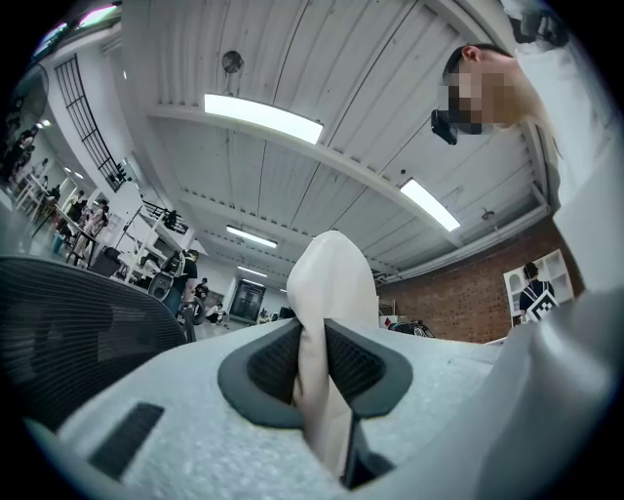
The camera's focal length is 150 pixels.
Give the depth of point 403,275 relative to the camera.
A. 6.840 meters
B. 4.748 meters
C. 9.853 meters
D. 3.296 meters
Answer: D
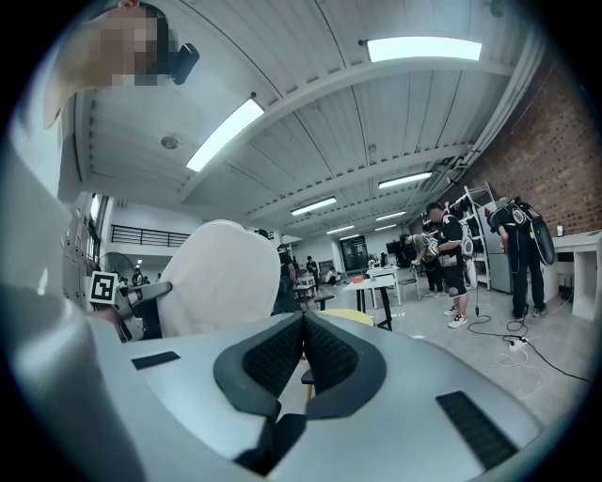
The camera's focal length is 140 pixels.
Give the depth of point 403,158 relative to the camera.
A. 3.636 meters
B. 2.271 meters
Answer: B
